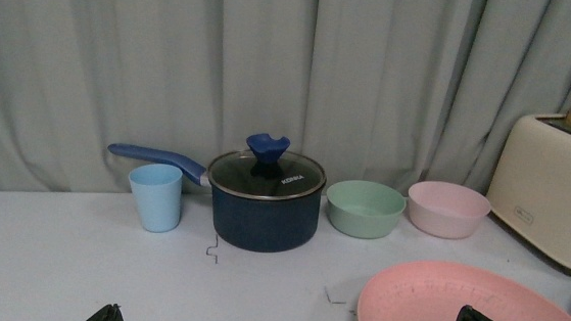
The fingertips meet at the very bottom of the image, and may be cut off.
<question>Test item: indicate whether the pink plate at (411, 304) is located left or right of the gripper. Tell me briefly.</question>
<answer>I'd say right.</answer>
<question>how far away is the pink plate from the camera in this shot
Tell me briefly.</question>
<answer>It's roughly 46.9 cm from the lens.</answer>
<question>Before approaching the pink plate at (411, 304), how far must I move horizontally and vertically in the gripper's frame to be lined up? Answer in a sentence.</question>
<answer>It's 18.5 cm right and 24.7 cm down in the gripper's frame.</answer>
